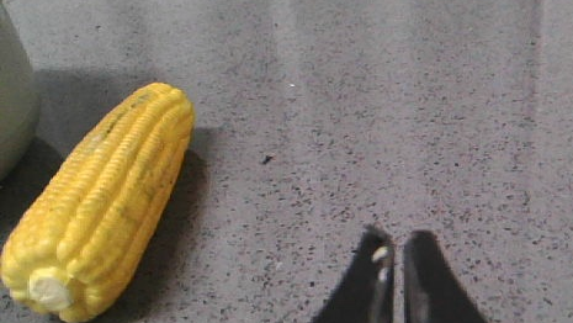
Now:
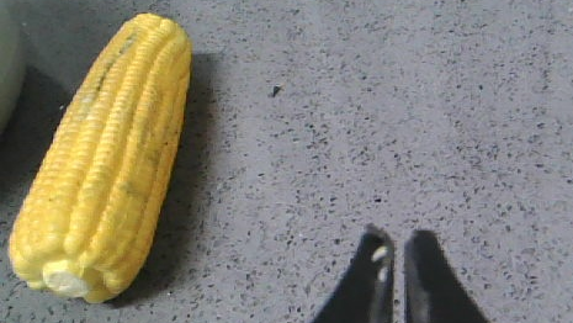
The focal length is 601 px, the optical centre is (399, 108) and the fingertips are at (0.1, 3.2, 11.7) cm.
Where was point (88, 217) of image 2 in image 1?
[83, 227]
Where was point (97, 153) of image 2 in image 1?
[100, 178]
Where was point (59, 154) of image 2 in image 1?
[64, 177]
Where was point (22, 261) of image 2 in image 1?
[13, 265]
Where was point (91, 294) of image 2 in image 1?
[70, 310]
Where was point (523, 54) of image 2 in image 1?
[496, 141]
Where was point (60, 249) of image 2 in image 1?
[53, 253]
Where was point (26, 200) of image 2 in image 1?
[27, 212]
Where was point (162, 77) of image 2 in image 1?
[166, 130]
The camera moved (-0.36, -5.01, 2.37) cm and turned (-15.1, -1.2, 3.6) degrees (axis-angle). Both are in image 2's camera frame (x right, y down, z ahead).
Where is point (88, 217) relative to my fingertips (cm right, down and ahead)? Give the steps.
Match in image 1: (83, 227)
Lens distortion: small
With the camera's turn undone = (83, 227) rotated by (15.1, 1.2, -3.6) degrees = (108, 85)
Parallax in y = 85 − 217 = -132 px
Pixels from centre = 85 − 108 = -23 px
Depth = (focal length × move down − pixels from centre × move ahead) / parallax = (601 × (-5.01) − (-23) × 2.37) / (-132) = (-3011.01 − (-54.51)) / (-132) = -2956.5 / (-132) = 22.4 cm
Right of the camera = (x − centre x) × depth / focal length = (88 − 399) × 22.4 / 601 = -11.6 cm
Down from the camera = (y − centre y) × depth / focal length = (217 − 108) × 22.4 / 601 = 4.1 cm
Offset = (right, down, depth) − fingertips = (-11.6, 4.1, 22.4) − (0.1, 3.2, 11.7) = (-11.7, 0.9, 10.7) cm
Between the fingers? no
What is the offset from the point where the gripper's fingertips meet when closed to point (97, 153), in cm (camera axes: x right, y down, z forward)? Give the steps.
Match in image 1: (100, 178)
Lens distortion: small
With the camera's turn undone = (100, 178) rotated by (15.1, 1.2, -3.6) degrees = (115, 37)
Parallax in y = 37 − 153 = -116 px
Pixels from centre = 37 − 108 = -71 px
Depth = (focal length × move down − pixels from centre × move ahead) / parallax = (601 × (-5.01) − (-71) × 2.37) / (-116) = (-3011.01 − (-168.27)) / (-116) = -2842.74 / (-116) = 24.5 cm
Right of the camera ≈ -12.1 cm
Down from the camera ≈ 1.8 cm
Offset = (right, down, depth) − fingertips = (-12.1, 1.8, 24.5) − (0.1, 3.2, 11.7) = (-12.2, -1.4, 12.8) cm
Between the fingers? no
